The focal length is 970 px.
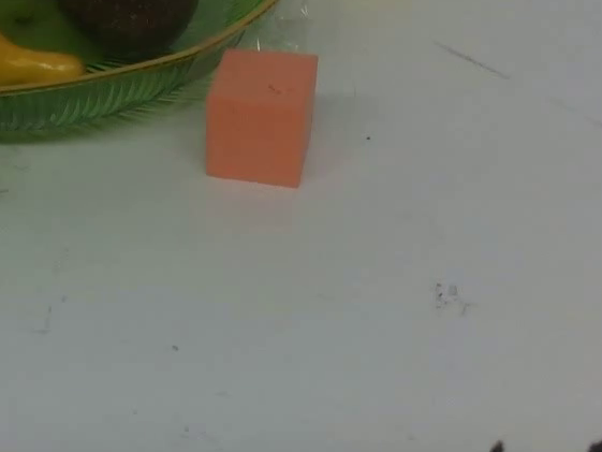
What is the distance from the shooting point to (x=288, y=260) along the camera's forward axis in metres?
0.329

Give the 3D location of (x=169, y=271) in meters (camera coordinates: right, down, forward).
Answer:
(-0.044, 0.015, 0.321)

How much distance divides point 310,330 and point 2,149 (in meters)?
0.146

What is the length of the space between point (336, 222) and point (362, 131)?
0.057 m

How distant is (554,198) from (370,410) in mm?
124

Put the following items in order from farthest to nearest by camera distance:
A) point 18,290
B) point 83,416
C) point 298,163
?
point 298,163 → point 18,290 → point 83,416

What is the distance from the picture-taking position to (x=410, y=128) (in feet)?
1.286

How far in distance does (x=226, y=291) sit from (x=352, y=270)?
4.3cm

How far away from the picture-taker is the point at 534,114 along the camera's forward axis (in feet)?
1.327

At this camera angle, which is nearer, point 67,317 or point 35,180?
point 67,317

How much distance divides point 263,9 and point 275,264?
11.2 centimetres

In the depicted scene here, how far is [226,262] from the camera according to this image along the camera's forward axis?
32.6 cm

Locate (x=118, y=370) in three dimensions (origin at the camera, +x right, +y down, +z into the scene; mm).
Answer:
(-54, 43, 286)

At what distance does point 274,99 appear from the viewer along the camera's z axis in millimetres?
341

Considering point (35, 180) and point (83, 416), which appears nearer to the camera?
point (83, 416)

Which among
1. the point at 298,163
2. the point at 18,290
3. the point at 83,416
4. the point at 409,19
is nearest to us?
the point at 83,416

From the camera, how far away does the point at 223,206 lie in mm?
349

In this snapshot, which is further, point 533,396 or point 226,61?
point 226,61

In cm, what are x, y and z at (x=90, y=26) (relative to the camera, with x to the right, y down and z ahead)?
(-8.4, -8.0, 39.1)

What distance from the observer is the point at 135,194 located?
350 mm

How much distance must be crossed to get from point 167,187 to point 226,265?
0.155 feet

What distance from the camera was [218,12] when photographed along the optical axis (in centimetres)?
43.4

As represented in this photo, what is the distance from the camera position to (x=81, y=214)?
0.340 meters
